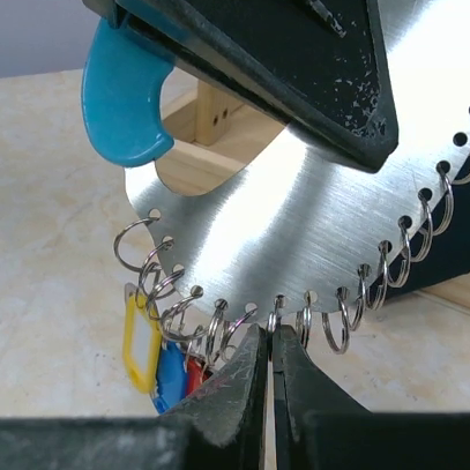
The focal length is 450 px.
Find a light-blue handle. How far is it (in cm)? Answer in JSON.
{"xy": [126, 75], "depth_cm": 13.7}
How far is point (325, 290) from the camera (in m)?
0.140
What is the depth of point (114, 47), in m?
0.135
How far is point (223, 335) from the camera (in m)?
0.146
